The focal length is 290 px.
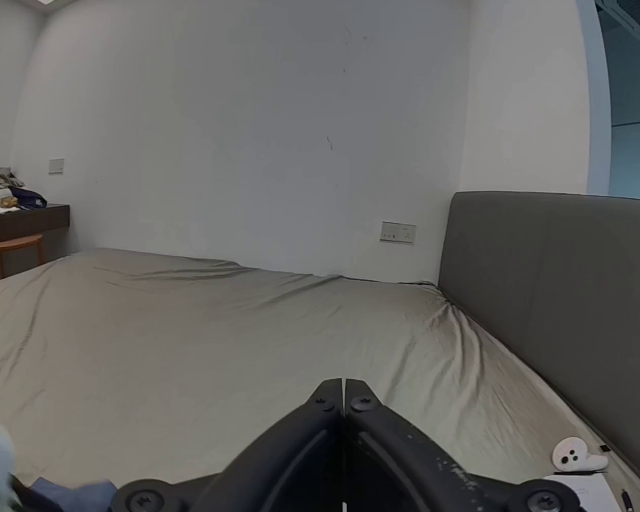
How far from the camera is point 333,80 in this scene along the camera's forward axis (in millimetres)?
1261

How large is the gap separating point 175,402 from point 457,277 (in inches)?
45.47

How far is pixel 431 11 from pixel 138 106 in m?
1.721

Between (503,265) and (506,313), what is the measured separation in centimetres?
16.5

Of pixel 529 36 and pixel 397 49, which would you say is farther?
pixel 397 49

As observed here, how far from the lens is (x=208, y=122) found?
1312mm

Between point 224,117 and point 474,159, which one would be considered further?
point 224,117

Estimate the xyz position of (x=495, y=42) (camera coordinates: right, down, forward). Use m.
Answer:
(0.787, -1.006, 0.930)

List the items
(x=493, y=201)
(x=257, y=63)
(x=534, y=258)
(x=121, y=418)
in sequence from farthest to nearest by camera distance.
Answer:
(x=257, y=63), (x=493, y=201), (x=534, y=258), (x=121, y=418)

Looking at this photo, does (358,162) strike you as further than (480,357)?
Yes

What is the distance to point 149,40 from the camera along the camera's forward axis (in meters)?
1.204

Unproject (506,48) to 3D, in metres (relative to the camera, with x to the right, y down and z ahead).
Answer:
(0.781, -0.915, 0.855)

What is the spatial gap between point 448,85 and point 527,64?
538 mm

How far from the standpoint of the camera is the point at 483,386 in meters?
0.579

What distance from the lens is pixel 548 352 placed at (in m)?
0.557

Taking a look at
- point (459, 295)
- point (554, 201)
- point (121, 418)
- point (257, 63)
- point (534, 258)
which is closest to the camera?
point (121, 418)

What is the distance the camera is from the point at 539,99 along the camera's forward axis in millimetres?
702

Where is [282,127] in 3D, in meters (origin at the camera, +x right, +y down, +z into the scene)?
(-0.192, -0.621, 1.316)

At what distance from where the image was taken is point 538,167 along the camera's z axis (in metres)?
0.744

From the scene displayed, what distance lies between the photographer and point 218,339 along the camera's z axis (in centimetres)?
72.3

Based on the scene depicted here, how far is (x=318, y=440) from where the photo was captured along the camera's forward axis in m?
0.072

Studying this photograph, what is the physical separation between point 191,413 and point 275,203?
42.76 inches

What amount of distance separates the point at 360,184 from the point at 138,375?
1195 mm
